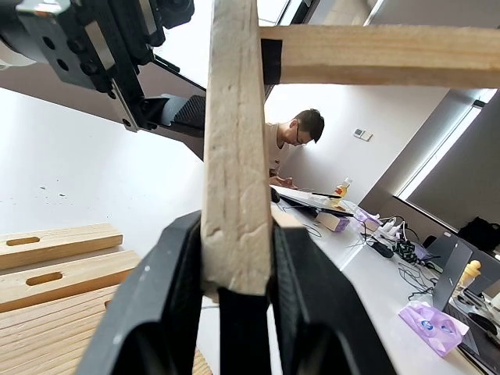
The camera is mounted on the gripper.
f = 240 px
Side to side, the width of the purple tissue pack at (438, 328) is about 7.9 cm.
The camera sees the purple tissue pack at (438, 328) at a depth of 55.0 cm.
